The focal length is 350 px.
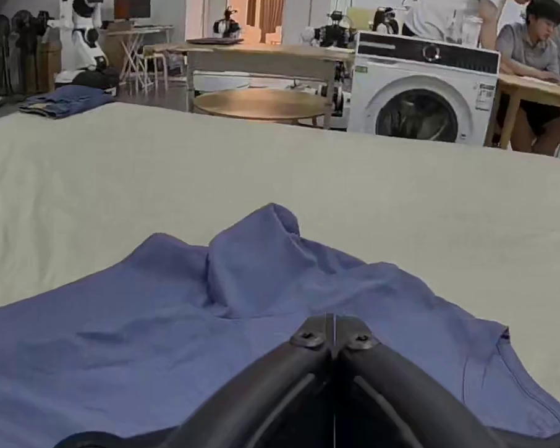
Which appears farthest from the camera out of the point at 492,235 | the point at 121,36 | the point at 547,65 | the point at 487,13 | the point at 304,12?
the point at 304,12

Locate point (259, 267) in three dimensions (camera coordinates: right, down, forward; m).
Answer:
(-0.020, 0.043, 0.347)

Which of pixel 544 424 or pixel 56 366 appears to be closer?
pixel 544 424

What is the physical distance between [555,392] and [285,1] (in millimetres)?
6453

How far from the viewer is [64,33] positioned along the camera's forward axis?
12.407ft

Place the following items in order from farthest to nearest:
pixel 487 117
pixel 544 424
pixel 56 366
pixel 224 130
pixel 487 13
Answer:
1. pixel 487 13
2. pixel 487 117
3. pixel 224 130
4. pixel 56 366
5. pixel 544 424

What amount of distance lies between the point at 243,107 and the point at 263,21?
5.47 metres

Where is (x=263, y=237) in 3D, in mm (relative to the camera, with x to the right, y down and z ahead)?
(-18, 14, 367)

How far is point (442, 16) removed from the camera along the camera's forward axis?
1.49 meters

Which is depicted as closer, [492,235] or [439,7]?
[492,235]

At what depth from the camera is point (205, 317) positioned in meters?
0.33

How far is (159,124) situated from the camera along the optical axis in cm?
88.7

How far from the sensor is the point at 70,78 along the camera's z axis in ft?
10.17

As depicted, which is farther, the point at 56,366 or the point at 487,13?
the point at 487,13

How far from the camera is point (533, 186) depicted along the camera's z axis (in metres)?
0.61

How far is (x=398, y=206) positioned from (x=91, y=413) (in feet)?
1.59

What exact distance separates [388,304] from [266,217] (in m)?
0.16

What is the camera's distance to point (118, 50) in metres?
4.03

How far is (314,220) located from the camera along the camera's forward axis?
1.618 feet

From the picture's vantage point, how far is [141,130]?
82.8 cm

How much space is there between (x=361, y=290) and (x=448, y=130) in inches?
47.64

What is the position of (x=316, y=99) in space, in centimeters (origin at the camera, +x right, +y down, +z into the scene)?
(20.1, -70.3, 190.0)

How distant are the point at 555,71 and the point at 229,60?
1.98 m
